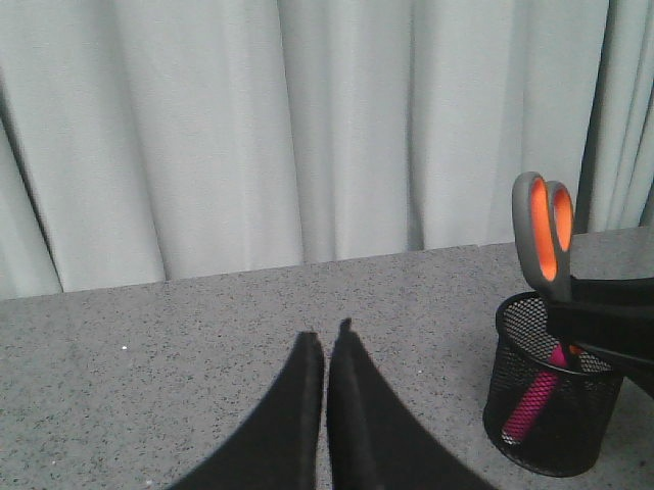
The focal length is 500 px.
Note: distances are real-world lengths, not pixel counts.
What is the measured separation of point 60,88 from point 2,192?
118 mm

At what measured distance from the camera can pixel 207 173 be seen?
0.538m

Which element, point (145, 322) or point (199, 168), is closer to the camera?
point (145, 322)

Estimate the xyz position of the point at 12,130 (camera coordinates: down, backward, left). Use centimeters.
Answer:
(-8.8, -47.2, 29.2)

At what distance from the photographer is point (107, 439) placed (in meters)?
0.378

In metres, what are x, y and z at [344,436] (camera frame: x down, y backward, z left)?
(0.033, -0.079, -0.003)

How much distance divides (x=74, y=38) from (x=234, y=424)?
0.350 metres

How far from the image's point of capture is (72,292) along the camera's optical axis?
1.791 ft

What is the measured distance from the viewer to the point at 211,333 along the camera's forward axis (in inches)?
19.15

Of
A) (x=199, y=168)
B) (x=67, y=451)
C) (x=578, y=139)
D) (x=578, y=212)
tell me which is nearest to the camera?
(x=67, y=451)

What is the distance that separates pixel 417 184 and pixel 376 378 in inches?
20.74

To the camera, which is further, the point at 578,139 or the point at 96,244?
the point at 578,139

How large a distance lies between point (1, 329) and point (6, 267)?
6.8 centimetres

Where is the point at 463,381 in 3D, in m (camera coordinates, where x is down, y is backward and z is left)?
(0.133, -0.430, -0.115)

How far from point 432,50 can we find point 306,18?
0.135 meters

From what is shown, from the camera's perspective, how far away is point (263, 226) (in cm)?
56.2

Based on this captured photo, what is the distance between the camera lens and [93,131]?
0.476 meters

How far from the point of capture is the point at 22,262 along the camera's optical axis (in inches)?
20.56

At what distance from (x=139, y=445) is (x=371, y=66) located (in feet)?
1.309

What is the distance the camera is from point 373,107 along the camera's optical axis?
0.537 metres

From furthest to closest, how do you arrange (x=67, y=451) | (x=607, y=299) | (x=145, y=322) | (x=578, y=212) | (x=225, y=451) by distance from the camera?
(x=578, y=212) → (x=145, y=322) → (x=67, y=451) → (x=607, y=299) → (x=225, y=451)

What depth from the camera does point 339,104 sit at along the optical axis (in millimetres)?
529

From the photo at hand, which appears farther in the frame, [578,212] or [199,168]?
[578,212]
